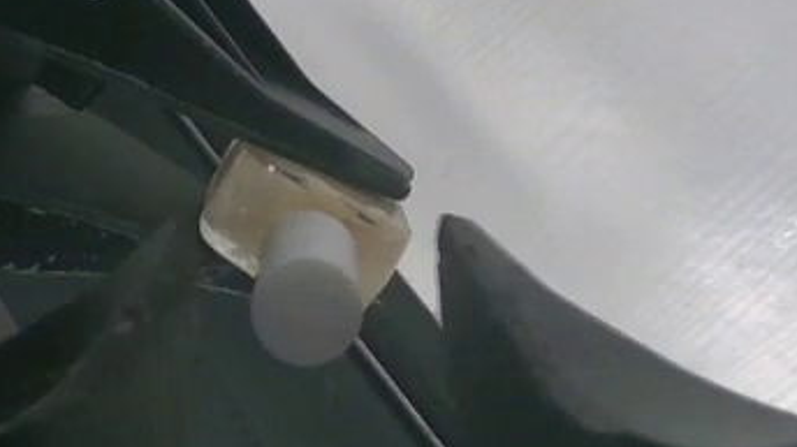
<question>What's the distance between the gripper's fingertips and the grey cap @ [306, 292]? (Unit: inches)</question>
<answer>0.7 in</answer>
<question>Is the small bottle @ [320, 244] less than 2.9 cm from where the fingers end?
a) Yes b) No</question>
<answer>a</answer>
